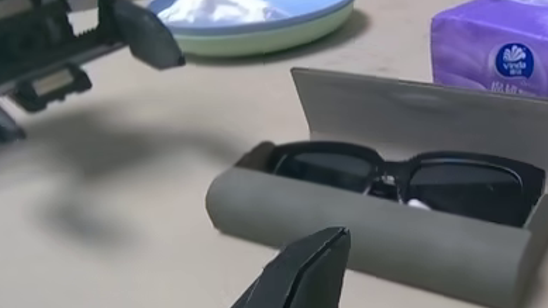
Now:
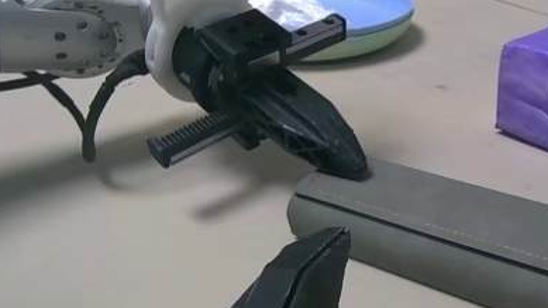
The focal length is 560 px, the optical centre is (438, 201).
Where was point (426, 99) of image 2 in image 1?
hidden
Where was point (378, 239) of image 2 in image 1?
[299, 226]
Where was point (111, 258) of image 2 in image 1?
[21, 269]
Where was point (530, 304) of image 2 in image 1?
[456, 279]
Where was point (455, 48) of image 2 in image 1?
[401, 31]
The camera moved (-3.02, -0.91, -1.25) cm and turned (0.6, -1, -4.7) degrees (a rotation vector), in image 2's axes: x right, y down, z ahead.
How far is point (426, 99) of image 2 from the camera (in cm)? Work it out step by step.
Match in image 1: hidden, so can't triangulate
Depth by eye: about 43.5 cm
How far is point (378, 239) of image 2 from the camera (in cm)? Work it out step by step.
Match in image 1: (299, 226)
Lens distortion: small
With the camera's turn undone = (299, 226) rotated by (-0.6, 1, 4.7) degrees = (307, 221)
Disparity in x = 307 - 378 = -71 px
Pixels from centre = 307 - 438 = -131 px
Depth = (focal length * move right - pixels from centre * move ahead) / disparity = (560 * (-3.02) - (-131) * (-1.25)) / (-71) = (-1691.2 - 163.75) / (-71) = -1854.95 / (-71) = 26.1 cm
